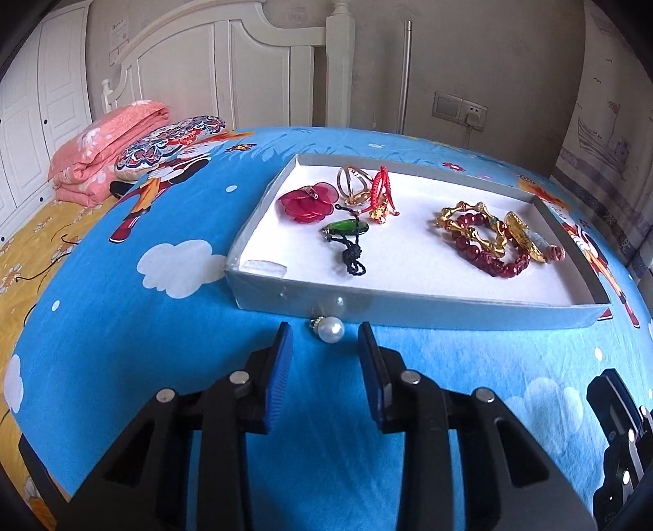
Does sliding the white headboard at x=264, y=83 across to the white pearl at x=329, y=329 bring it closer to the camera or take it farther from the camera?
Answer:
Closer
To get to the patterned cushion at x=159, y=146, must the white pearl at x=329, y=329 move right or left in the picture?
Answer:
Left
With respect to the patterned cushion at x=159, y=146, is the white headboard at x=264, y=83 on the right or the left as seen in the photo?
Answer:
Right
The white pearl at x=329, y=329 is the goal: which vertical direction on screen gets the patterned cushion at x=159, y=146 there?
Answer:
Down
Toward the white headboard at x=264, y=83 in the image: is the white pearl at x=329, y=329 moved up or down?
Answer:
Up
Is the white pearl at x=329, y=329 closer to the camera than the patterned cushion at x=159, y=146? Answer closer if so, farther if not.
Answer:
Closer
